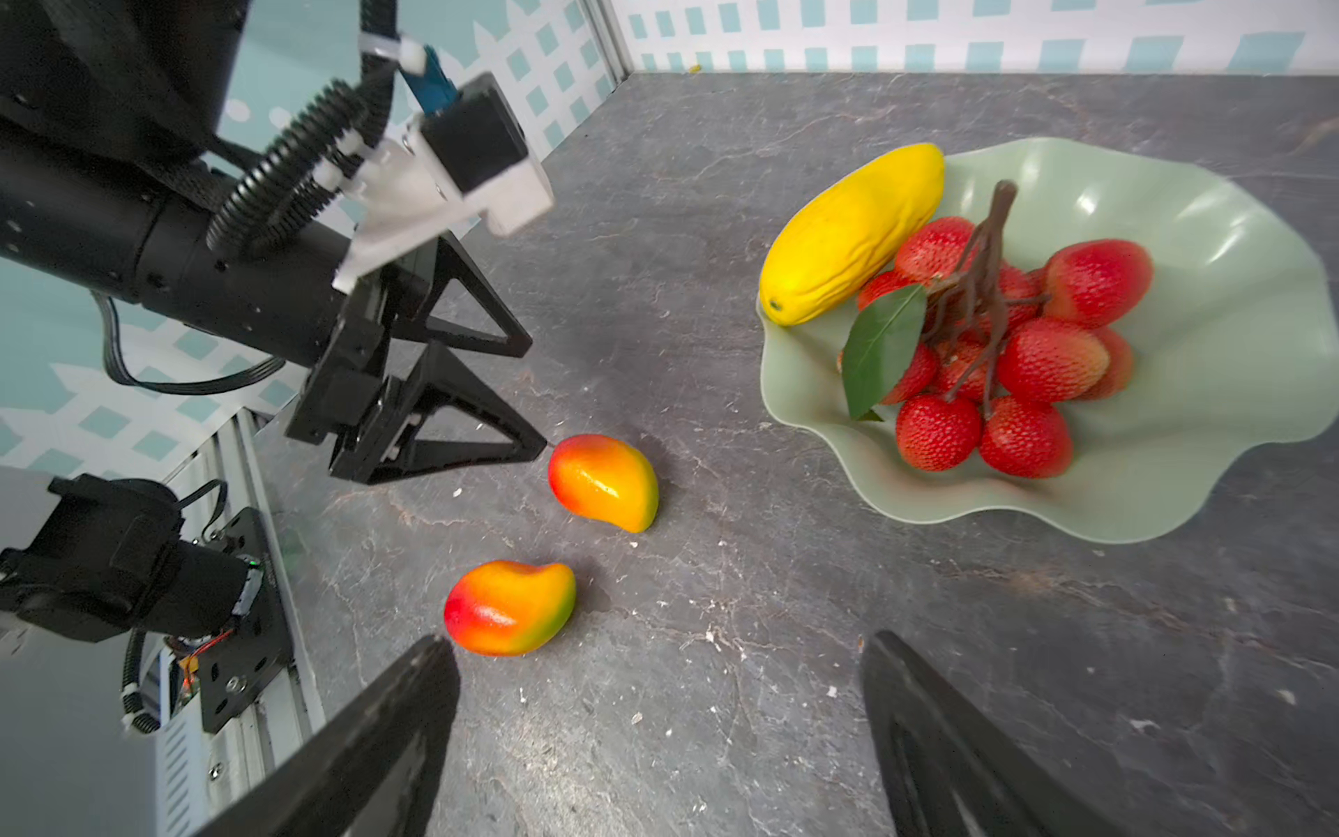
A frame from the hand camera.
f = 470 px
Is the yellow fruit located at (844, 236) too wide for a parallel gripper with a 10 cm stroke?
[A] No
[B] Yes
Answer: A
Given that the yellow fruit located at (844, 236) won't move, must the fruit bowl located at (1118, 199) go left or right to reach it?
[A] left
[B] right
Answer: A
